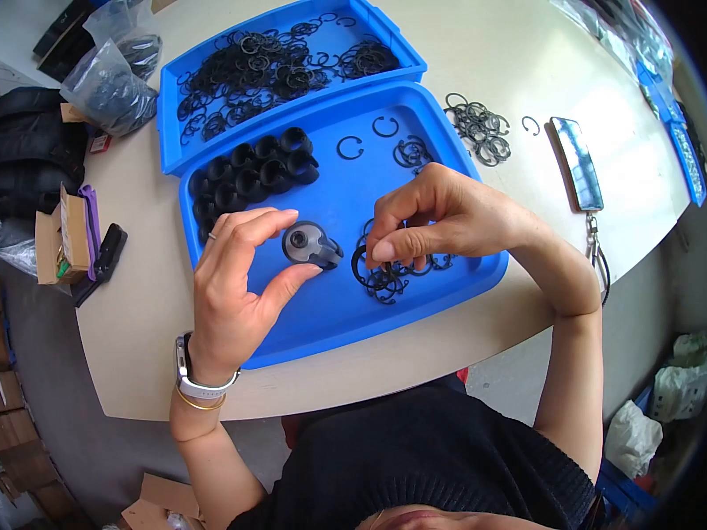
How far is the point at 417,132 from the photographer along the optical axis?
13.29 inches

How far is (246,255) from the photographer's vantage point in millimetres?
157

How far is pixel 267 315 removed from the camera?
7.50 inches

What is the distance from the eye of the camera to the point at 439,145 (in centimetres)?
32.4

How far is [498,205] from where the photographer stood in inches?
6.47

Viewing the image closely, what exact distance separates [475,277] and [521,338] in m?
0.119

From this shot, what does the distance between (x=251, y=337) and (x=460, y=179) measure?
0.607 feet

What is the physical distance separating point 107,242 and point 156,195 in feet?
0.470

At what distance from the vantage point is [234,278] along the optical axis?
0.513 feet

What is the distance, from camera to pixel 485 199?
0.165 m

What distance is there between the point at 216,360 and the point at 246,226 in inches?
4.30

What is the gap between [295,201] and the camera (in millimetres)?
345

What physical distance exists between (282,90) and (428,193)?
326mm

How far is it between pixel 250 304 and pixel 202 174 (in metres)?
0.245

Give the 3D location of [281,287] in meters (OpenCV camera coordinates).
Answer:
(-0.053, 0.017, 0.195)

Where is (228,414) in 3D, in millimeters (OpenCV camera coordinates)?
(-178, 225, 327)

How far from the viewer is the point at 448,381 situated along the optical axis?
435 mm

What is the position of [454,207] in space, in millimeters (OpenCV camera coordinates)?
(68, -37, 170)
